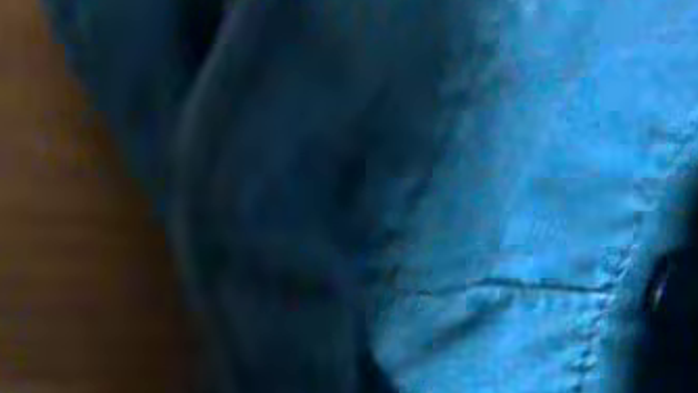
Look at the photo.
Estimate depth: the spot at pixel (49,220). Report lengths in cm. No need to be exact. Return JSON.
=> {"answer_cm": 8}
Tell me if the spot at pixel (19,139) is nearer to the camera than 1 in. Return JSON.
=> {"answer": false}
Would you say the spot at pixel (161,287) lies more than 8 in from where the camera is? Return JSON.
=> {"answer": false}
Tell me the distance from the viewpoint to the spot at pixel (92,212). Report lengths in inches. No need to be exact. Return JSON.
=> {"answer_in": 3}
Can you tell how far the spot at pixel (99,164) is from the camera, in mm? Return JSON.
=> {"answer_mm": 81}
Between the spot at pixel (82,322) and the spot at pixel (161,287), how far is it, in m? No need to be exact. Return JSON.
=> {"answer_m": 0.01}
